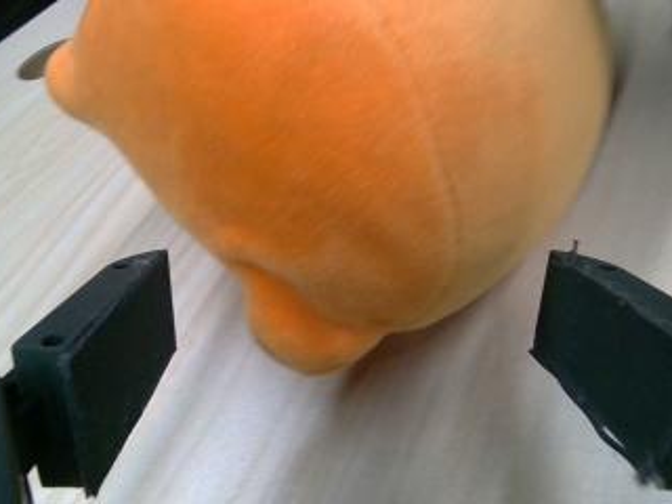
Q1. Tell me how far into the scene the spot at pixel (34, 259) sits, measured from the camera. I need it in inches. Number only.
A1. 7.5

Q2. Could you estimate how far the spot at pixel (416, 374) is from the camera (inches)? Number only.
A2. 5.1

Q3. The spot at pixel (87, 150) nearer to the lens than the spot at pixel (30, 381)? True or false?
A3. False.

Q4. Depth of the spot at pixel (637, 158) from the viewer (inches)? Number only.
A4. 6.2

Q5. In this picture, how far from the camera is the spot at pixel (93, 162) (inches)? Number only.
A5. 8.8

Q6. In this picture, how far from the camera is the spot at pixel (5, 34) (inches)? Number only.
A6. 38.4

